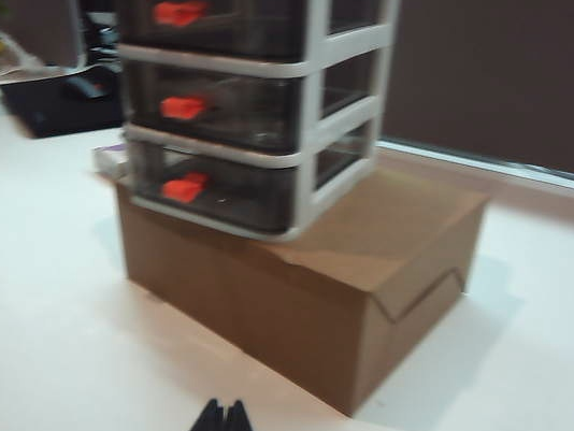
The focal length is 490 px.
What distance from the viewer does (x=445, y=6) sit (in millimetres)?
626

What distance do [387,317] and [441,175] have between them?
41.4 centimetres

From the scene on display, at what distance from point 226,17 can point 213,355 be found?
0.717 feet

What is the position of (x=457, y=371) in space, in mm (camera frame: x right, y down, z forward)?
(116, 106, 335)

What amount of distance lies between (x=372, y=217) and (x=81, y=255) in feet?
0.926

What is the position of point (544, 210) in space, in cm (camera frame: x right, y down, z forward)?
(29.4, -0.6, 57.1)

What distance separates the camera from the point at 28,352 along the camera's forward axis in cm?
33.8

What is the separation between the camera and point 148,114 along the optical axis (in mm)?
317

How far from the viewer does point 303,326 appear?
0.293 metres

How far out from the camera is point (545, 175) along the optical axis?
0.645 meters

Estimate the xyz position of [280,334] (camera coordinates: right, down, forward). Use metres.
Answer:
(-0.004, 0.076, 0.311)

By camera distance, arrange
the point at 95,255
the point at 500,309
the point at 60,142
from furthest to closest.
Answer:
the point at 60,142, the point at 95,255, the point at 500,309

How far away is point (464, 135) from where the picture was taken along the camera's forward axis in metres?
0.675

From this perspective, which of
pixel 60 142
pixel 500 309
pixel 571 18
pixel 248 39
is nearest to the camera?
pixel 248 39

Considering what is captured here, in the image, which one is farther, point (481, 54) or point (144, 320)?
point (481, 54)

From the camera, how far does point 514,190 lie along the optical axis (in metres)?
0.617

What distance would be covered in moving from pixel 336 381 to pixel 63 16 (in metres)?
1.175

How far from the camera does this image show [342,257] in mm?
288

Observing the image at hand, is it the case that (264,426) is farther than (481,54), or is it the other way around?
(481,54)

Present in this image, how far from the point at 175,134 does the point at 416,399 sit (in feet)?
0.741

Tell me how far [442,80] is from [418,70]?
35mm

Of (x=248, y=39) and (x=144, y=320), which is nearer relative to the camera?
(x=248, y=39)

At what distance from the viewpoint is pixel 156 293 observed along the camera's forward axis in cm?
39.8
